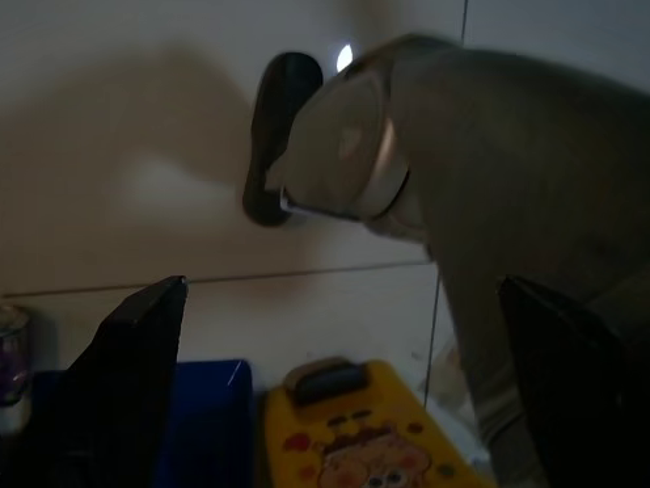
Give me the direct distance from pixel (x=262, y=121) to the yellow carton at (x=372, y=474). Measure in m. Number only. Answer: 0.372
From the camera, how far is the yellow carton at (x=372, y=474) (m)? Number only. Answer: 0.533
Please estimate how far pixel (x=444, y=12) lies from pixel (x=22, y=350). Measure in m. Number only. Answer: 0.570
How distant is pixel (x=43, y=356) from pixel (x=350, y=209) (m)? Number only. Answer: 0.469
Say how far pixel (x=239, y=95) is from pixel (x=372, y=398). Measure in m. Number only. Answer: 0.388
